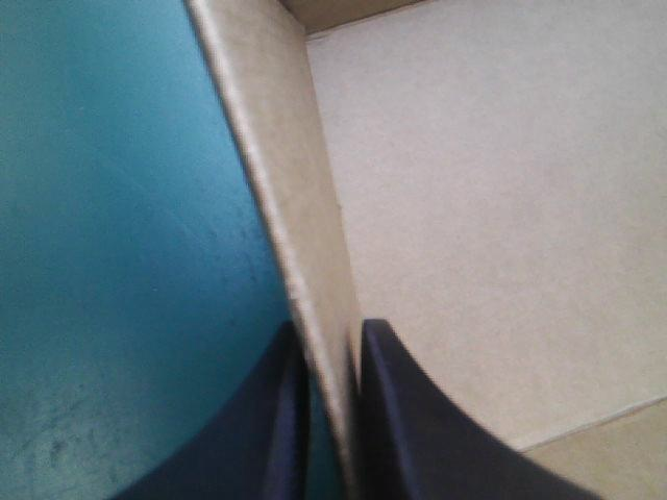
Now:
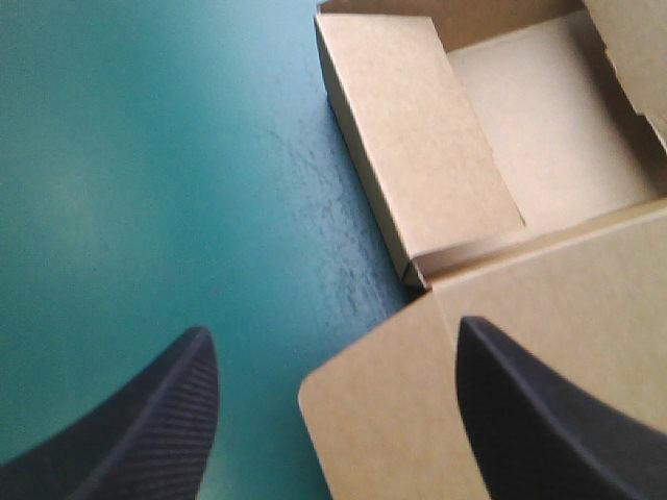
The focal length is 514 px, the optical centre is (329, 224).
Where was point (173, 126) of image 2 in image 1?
out of view
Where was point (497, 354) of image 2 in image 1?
on the gripper
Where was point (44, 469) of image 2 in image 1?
on the gripper
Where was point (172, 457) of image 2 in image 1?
on the gripper
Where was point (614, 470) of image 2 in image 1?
on the gripper
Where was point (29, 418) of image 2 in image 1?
out of view
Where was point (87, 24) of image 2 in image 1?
out of view
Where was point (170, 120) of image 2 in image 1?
out of view
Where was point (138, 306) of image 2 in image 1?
out of view
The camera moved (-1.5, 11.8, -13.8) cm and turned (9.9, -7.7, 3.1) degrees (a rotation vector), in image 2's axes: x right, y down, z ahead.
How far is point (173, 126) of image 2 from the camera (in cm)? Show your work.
In image 1: out of view, so can't triangulate
Estimated depth ≈ 44.9 cm
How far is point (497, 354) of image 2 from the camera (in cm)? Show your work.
In image 1: it moves with the camera, so can't triangulate
Estimated depth ≈ 9.6 cm
